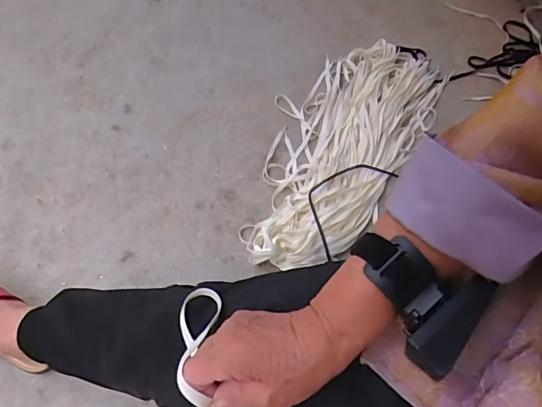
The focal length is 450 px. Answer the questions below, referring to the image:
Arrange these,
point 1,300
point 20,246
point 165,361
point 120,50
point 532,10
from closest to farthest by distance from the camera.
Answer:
point 165,361
point 1,300
point 20,246
point 120,50
point 532,10

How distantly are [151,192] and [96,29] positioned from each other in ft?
1.476

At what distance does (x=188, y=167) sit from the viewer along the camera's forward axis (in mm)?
859

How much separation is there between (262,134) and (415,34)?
0.455m

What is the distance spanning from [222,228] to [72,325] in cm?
34.2

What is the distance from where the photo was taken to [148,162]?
844 millimetres

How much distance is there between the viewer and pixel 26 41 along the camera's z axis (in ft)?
3.176

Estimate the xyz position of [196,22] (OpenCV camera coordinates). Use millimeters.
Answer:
(-171, -416, 1022)

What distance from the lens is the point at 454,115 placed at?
36.86 inches

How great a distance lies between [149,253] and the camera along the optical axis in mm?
762

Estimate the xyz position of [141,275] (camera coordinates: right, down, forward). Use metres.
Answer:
(-0.212, 0.117, 0.752)

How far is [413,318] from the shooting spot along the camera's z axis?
30.6cm

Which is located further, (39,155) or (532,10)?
(532,10)

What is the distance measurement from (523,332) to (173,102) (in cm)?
78.2

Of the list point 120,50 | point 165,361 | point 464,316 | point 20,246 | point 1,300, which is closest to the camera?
point 464,316

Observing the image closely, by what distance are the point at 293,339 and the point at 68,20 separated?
1005 mm

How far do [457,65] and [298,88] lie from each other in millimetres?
376

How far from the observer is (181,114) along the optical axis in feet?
3.009

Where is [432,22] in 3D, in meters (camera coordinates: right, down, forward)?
(0.396, -0.445, 1.086)

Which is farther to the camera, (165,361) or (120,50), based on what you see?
(120,50)

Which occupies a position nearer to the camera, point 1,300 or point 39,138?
point 1,300

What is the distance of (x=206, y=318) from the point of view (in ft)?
1.245

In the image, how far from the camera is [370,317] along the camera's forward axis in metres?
0.299
